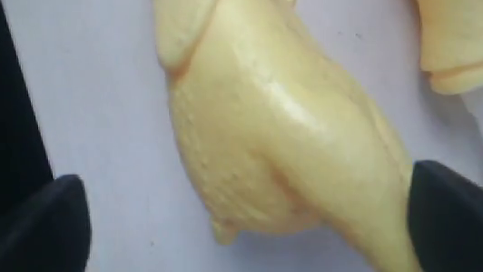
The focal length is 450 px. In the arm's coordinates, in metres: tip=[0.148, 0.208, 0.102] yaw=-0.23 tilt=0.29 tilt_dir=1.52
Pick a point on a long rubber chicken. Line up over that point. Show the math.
Long rubber chicken: pixel (469, 44)
Going straight down, the gripper lands at: (254, 127)
Offset right in the image ≈ 0.097 m
Offset up in the image ≈ 0.046 m
Image right, in the arm's axes = (cos(yaw), sin(yaw)) = (cos(-0.23), sin(-0.23)) = (0.974, -0.228)
Image up, in the arm's axes = (-sin(yaw), cos(yaw)) = (0.228, 0.974)
Move = offset right × image right + offset up × image up = 0.097 × (0.974, -0.228) + 0.046 × (0.228, 0.974) = (0.105, 0.023) m
Target = tip + move = (0.148, 0.208) + (0.105, 0.023) = (0.253, 0.231) m
Distance to move = √(0.105² + 0.023²) = 0.107 m
Lined up to begin with (within 0.02 m)? 0.107 ≥ 0.02, so no
